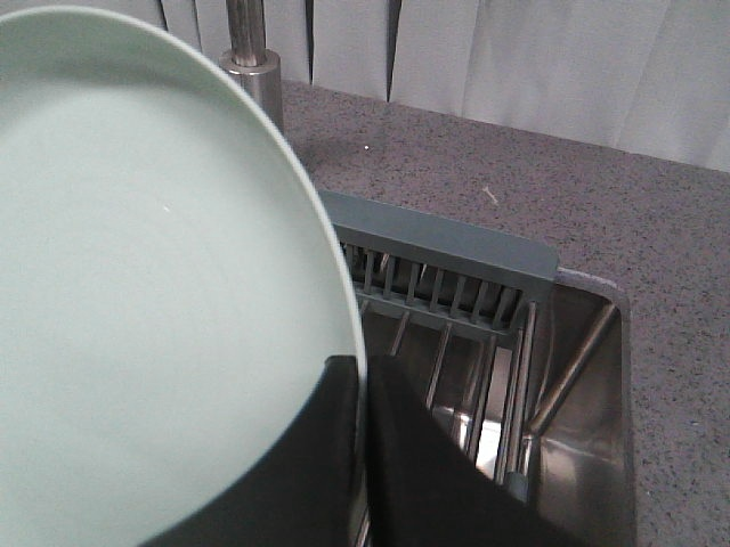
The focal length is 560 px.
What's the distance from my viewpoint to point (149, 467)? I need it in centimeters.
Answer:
About 15.6 cm
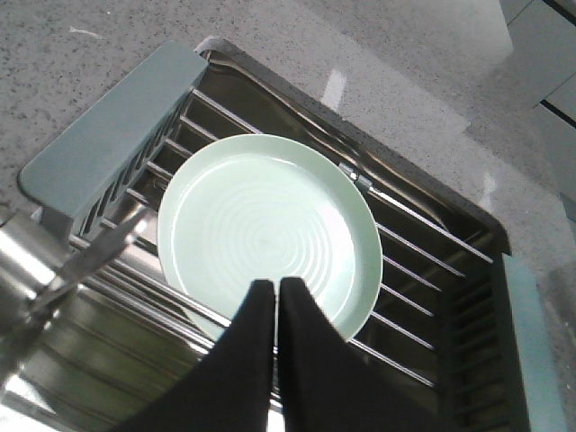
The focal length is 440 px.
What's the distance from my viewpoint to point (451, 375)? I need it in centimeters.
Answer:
About 38.5 cm
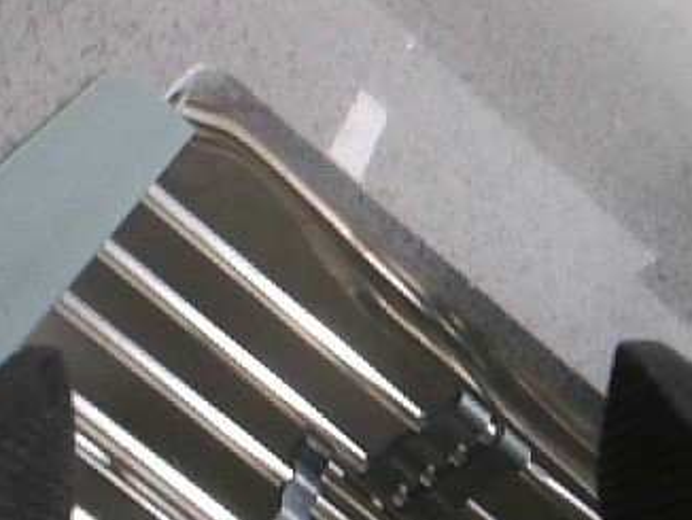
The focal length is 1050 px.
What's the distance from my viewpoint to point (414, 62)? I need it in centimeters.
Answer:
About 55.1 cm
